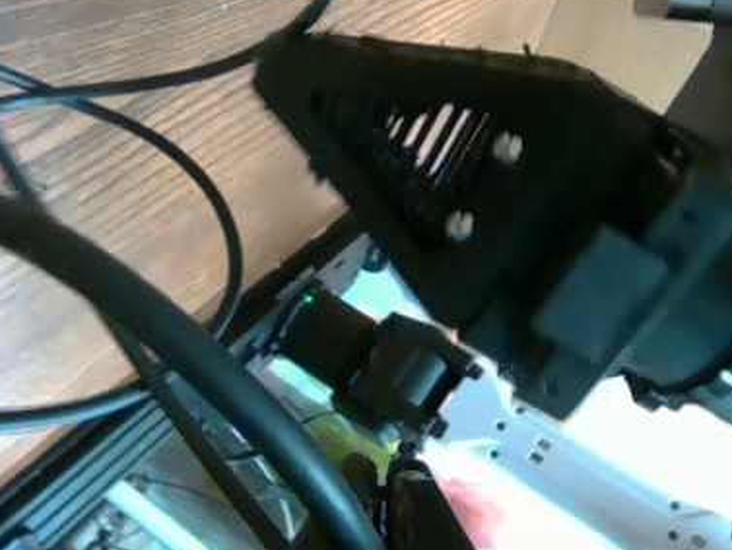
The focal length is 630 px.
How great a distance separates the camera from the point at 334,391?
43.3 cm

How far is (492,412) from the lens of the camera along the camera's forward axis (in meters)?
0.411

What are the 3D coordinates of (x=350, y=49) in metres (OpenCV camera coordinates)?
(-0.003, -0.052, 0.143)

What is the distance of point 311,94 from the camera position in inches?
5.85

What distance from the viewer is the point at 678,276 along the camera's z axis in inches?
4.77

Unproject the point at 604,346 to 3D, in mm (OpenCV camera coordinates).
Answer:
(50, 15, 129)

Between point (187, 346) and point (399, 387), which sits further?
point (399, 387)

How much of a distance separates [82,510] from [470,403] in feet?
0.824

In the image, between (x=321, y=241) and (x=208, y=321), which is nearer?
(x=208, y=321)

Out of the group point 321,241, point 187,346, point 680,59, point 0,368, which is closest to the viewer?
point 187,346

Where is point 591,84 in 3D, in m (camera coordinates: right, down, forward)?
(0.046, -0.039, 0.125)

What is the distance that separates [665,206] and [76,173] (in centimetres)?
24.1

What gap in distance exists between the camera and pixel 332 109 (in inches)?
5.93

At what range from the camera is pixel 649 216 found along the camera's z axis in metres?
0.121

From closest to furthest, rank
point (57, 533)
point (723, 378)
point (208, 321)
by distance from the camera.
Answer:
point (723, 378)
point (57, 533)
point (208, 321)

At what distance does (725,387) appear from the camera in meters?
0.152

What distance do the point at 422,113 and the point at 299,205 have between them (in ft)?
1.104

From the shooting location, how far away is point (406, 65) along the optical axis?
13.9 cm

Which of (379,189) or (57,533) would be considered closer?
(379,189)

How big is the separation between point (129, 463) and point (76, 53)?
273 millimetres

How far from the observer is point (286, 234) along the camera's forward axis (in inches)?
18.89

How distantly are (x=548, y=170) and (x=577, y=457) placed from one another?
31.7 centimetres

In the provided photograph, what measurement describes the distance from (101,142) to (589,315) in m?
0.228
